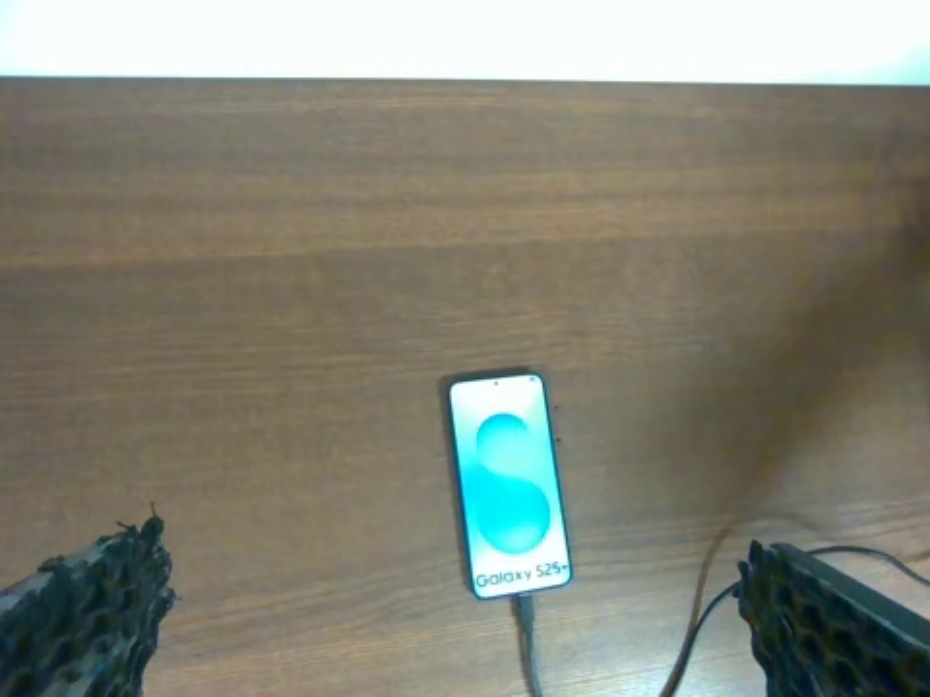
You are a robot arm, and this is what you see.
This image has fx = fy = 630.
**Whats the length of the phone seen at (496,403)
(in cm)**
16.0 cm

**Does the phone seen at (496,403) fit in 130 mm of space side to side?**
yes

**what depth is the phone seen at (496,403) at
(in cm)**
47.8 cm

